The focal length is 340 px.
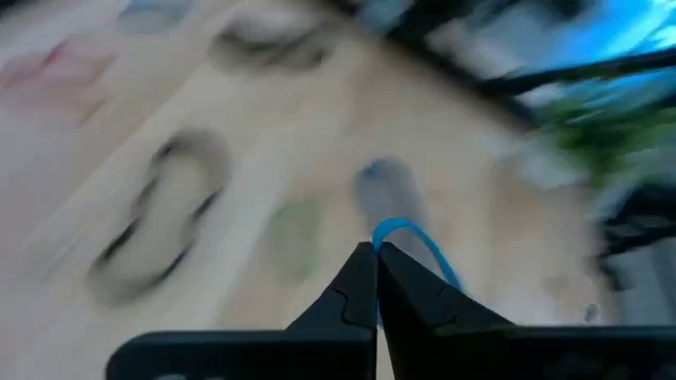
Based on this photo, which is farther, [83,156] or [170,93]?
[170,93]

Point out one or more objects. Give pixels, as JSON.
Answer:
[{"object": "blue rubber band", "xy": [414, 245]}]

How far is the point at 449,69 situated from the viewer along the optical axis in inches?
20.54

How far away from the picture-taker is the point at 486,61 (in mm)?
559

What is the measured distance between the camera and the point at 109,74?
1.034 ft

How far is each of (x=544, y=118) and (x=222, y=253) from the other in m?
0.416

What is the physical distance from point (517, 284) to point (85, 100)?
45.9 centimetres

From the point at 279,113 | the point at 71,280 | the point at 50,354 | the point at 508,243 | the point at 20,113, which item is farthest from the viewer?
the point at 508,243

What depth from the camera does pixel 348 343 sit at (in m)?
0.035

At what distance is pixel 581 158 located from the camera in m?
0.407

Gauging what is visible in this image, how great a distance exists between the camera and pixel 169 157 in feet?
0.974

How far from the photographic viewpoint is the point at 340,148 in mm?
375

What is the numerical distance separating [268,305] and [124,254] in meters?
0.112

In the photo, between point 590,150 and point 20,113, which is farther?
point 590,150

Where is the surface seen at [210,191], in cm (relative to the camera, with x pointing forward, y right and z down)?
(29.5, -11.2, -0.2)

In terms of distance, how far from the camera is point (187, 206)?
282 mm

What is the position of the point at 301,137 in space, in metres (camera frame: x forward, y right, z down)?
(0.362, -0.041, -0.059)

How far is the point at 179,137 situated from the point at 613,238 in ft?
1.909
